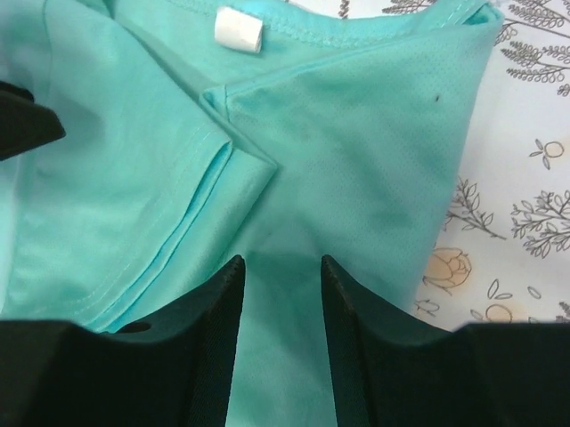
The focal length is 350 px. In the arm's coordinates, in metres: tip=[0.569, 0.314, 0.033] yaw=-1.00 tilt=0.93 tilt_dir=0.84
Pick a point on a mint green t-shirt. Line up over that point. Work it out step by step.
Mint green t-shirt: at (205, 153)
Going straight down, the gripper lands at: (282, 262)
Error right in the image ≈ -0.030 m
Error up in the image ≈ 0.046 m
Image right, in the arm's axes = (cos(yaw), sin(yaw)) = (cos(-1.00), sin(-1.00)) = (0.540, -0.841)
Image up, in the arm's axes = (-sin(yaw), cos(yaw)) = (0.841, 0.540)
Move = error right × image right + error up × image up = -0.030 × (0.540, -0.841) + 0.046 × (0.841, 0.540) = (0.022, 0.050) m
Goal = tip + move = (0.569, 0.314) + (0.022, 0.050) = (0.591, 0.364) m
Length of the move = √(0.022² + 0.050²) = 0.055 m
Lined up already (within 0.02 m)? 0.055 ≥ 0.02, so no
